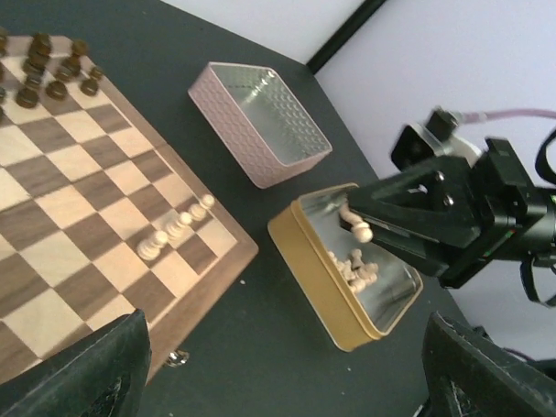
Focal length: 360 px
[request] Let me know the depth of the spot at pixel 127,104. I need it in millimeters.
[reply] about 361 millimeters
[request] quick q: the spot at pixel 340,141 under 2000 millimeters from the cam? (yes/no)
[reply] yes
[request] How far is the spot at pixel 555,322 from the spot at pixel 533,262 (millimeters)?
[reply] about 563 millimeters
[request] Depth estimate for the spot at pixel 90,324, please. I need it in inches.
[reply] about 9.0 inches
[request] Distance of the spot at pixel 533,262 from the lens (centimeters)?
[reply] about 23.9 centimeters
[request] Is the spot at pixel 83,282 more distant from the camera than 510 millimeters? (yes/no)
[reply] no
